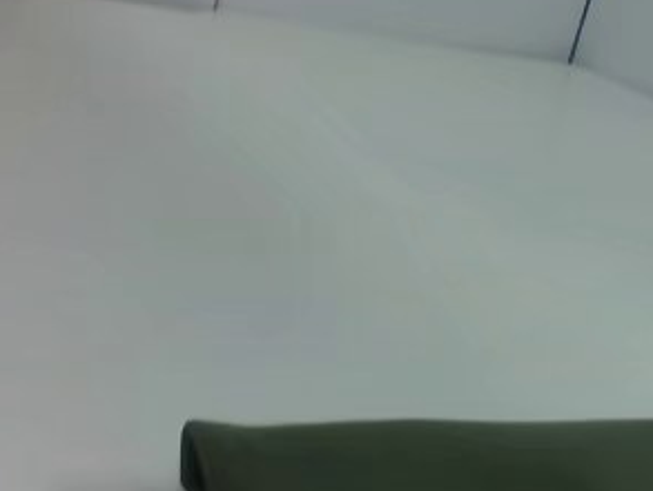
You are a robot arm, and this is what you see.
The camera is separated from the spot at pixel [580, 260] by 683 mm.
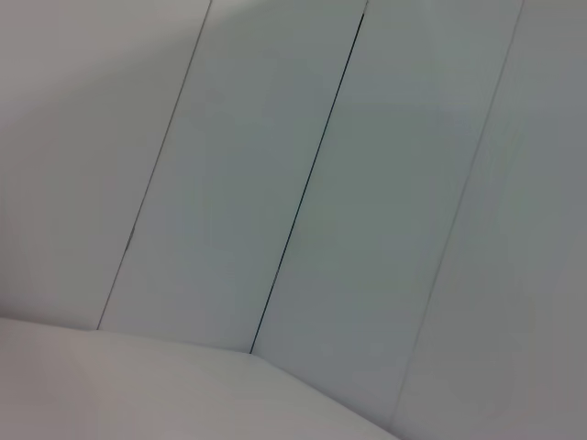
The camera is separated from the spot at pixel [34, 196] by 912 mm.
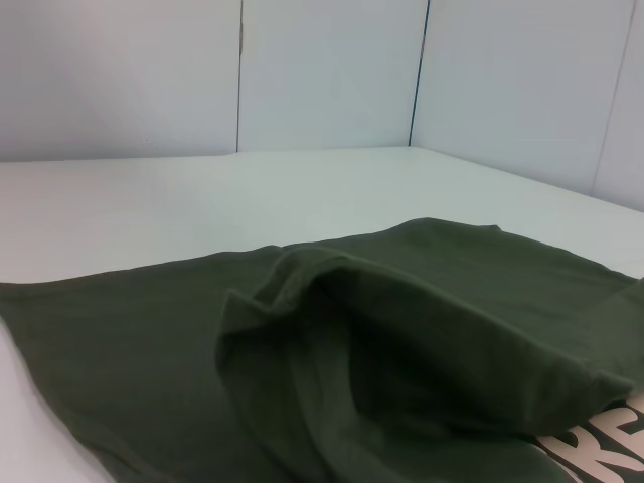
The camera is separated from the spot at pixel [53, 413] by 325 mm.
